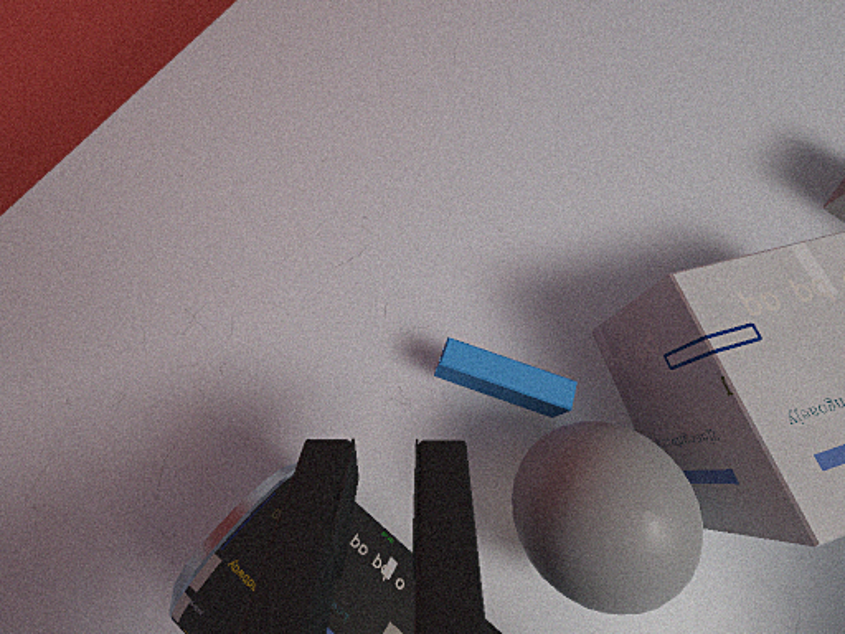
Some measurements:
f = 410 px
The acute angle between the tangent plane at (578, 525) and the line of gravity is 53°.
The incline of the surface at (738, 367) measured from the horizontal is 0°.
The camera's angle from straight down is 22°.
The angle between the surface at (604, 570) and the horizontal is 38°.
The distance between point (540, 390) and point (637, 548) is 6.0 cm.
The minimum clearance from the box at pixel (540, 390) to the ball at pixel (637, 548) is 0.6 cm.
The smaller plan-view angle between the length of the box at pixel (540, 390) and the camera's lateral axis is 19°.
